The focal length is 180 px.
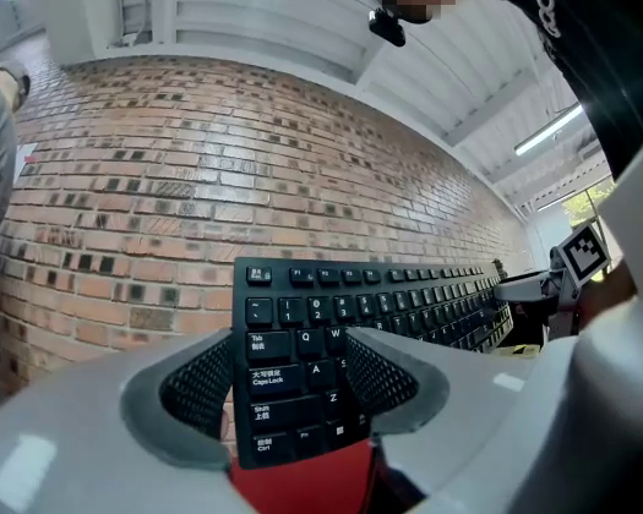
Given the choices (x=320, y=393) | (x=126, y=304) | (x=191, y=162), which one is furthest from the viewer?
(x=191, y=162)

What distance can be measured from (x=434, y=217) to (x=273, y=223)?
94.0 centimetres

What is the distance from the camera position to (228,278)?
1.435ft

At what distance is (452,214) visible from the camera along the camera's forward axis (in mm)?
1161

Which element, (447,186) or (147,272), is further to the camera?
(447,186)

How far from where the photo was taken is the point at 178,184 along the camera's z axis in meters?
0.42

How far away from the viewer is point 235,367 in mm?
82

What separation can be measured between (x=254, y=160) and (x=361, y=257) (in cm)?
50.7

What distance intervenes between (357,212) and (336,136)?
1.388 ft

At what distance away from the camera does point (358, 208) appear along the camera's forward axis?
0.71 metres

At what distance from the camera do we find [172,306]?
1.160ft

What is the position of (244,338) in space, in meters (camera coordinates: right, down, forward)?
(-0.039, 0.043, 0.087)

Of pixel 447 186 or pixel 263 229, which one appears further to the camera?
pixel 447 186

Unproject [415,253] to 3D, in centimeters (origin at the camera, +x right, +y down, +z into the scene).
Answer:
(43.1, -0.9, 82.0)

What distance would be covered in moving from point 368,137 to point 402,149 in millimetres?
314

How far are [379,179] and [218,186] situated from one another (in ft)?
2.35

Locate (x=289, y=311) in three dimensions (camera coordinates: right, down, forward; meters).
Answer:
(-0.017, 0.030, 0.099)

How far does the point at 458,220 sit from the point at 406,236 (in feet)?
2.38

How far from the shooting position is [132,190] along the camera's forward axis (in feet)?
1.13

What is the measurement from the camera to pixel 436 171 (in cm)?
125.7

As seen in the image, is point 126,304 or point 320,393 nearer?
point 320,393

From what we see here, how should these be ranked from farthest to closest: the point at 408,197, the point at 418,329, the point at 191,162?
the point at 408,197, the point at 191,162, the point at 418,329

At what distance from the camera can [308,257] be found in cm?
55.9
